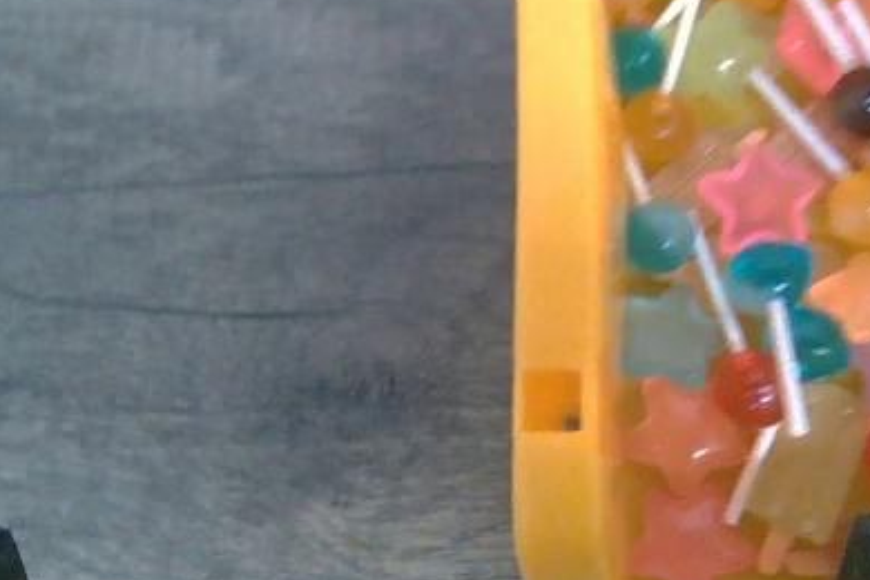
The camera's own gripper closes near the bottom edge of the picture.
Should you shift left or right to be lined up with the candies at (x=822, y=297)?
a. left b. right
b. right

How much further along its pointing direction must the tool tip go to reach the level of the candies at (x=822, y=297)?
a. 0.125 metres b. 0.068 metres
b. 0.068 metres

